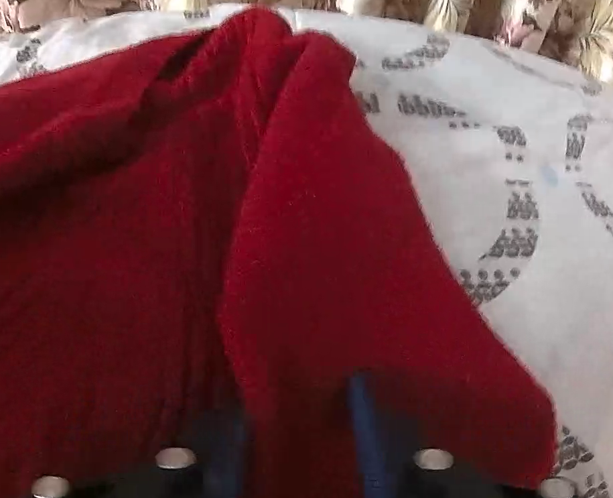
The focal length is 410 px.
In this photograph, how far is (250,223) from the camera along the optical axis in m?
0.129

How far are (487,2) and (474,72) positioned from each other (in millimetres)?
249

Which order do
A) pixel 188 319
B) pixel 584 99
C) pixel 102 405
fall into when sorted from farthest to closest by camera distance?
pixel 584 99, pixel 188 319, pixel 102 405

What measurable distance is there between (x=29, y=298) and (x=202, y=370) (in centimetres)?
6.8

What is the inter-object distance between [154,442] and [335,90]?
0.510 ft

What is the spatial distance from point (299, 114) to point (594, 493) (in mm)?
197

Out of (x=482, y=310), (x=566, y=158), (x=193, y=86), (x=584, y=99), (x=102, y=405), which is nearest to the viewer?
(x=102, y=405)

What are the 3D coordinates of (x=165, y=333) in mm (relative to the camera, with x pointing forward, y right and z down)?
(122, -44, 26)

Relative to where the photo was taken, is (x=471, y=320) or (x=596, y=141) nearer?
(x=471, y=320)

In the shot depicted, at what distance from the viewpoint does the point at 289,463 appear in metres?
0.095

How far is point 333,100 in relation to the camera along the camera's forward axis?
0.171 meters

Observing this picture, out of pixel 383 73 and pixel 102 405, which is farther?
pixel 383 73

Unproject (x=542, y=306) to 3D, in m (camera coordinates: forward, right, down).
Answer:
(0.166, 0.108, 0.025)

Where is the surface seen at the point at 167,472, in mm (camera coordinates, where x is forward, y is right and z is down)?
(68, -27, 42)

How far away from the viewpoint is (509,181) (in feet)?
0.696

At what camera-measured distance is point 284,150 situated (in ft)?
0.477

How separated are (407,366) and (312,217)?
5.6 centimetres

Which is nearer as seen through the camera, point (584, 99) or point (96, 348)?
point (96, 348)

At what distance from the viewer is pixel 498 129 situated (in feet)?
0.782

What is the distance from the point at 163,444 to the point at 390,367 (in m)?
0.071

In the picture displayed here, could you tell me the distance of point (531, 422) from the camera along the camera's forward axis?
0.118 meters

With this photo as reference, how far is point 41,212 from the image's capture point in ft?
0.460

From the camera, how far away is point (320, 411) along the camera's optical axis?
0.106 meters
